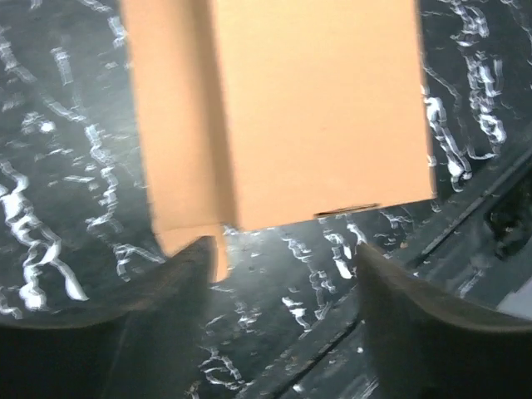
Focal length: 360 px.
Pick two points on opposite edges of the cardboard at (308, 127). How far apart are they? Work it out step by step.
Physical size ≈ 24.4 cm
Opposite edges: (142, 142), (424, 117)
Size in pixels = √((424 - 142)² + (142 - 117)²) = 283 px
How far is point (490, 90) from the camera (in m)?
0.429
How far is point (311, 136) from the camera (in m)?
0.280
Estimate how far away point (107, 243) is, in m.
0.291
